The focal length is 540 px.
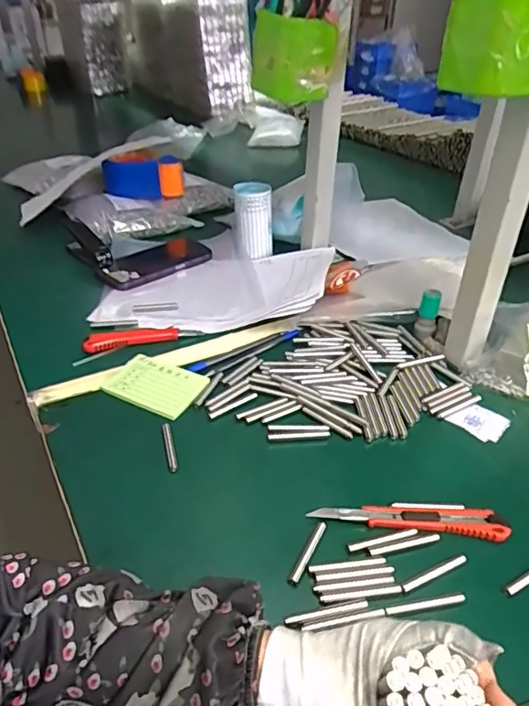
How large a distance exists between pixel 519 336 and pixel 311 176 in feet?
1.225

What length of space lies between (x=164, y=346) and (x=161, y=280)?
7.52 inches

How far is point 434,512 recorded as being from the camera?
0.438 meters

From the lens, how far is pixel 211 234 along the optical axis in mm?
959

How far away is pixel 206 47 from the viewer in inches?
70.50

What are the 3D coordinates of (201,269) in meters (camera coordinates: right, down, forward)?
(-0.098, -0.128, 0.843)

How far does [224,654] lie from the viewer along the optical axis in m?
0.284

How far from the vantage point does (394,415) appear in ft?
1.796

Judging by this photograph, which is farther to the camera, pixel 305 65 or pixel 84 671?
pixel 305 65

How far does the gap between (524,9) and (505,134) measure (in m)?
0.111

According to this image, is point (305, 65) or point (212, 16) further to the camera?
point (212, 16)

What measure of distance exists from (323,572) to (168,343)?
35.2 centimetres

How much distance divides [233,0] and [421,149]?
0.895 meters

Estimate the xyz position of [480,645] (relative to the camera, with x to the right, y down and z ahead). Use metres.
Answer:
(0.109, 0.148, 0.268)

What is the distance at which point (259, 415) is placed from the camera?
0.540 meters

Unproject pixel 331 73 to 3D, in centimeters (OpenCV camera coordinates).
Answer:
(8.0, -33.7, 67.5)

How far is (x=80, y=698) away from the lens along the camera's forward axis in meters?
0.287

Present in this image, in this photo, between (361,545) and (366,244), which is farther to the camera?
(366,244)

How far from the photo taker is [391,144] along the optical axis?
1430 mm

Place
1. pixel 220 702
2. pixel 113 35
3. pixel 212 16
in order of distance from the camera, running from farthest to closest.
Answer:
pixel 113 35, pixel 212 16, pixel 220 702

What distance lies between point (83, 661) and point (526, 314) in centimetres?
59.7

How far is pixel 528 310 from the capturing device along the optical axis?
0.667 m

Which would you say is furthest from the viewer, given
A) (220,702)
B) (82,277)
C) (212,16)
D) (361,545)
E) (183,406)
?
(212,16)
